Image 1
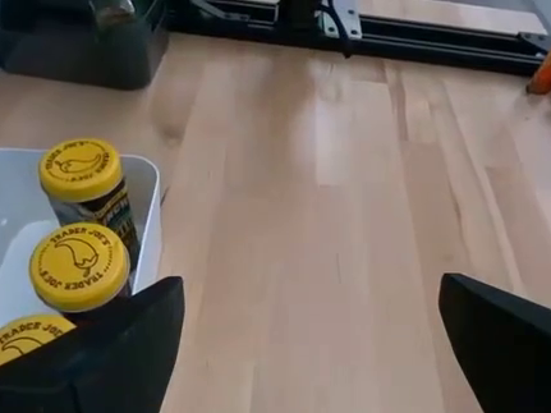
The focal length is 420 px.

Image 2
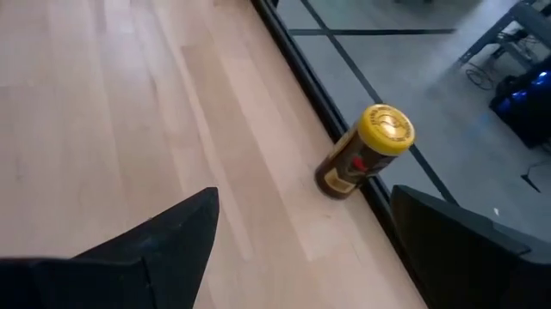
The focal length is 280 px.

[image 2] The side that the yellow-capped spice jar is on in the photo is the right.
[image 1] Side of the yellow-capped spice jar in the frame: left.
